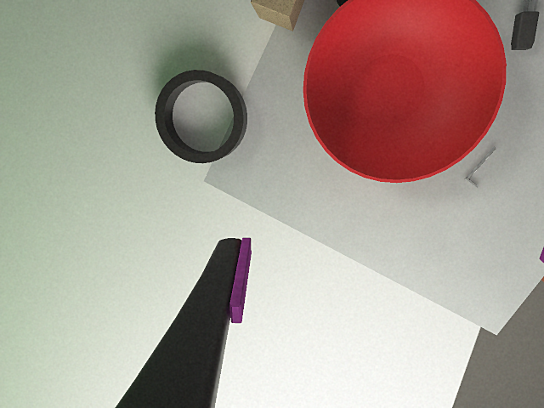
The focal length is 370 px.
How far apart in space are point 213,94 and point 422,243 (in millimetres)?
288

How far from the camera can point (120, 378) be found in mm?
510

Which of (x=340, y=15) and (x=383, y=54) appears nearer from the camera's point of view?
(x=340, y=15)

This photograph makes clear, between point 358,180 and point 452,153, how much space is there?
99 millimetres

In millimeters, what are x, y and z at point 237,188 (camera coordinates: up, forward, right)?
(18, 427, -40)

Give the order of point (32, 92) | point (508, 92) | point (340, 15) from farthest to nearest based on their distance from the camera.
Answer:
point (32, 92)
point (508, 92)
point (340, 15)

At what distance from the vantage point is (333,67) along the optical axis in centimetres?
37.0

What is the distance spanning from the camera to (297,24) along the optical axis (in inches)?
14.94

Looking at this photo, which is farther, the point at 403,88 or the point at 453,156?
the point at 403,88

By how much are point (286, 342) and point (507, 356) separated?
1.07m

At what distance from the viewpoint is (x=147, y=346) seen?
1.616ft

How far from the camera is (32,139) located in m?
0.44

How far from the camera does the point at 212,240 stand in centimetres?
44.7

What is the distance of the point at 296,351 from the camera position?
0.47m

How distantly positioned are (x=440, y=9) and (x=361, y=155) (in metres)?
0.15

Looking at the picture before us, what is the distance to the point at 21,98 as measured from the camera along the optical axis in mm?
433

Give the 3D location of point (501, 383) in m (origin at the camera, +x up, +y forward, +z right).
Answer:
(-0.587, 1.202, 0.748)
